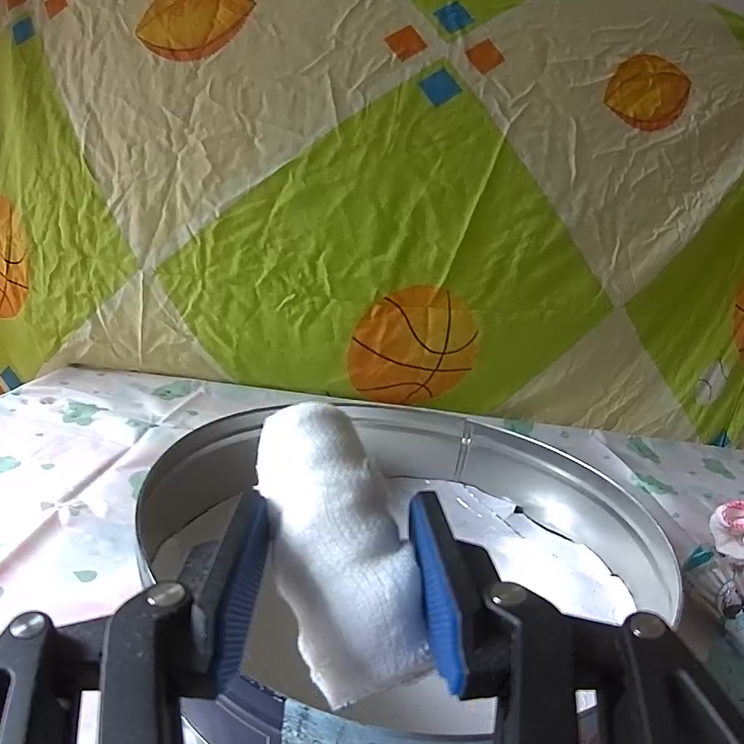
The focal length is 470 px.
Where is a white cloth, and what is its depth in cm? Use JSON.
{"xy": [344, 570], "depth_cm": 10.1}
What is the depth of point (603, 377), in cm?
54.6
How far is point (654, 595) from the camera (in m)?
0.17
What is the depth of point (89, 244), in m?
0.49
